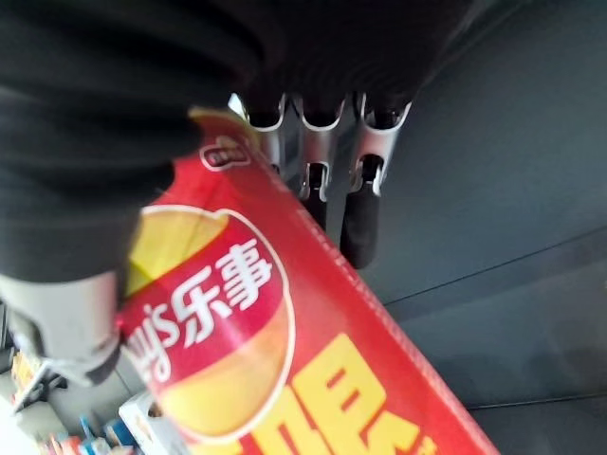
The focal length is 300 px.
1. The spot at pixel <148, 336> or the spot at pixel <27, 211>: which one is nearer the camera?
The spot at pixel <27, 211>
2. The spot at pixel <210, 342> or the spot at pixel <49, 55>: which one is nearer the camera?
The spot at pixel <49, 55>
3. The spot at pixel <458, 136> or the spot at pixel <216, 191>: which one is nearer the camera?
The spot at pixel <216, 191>
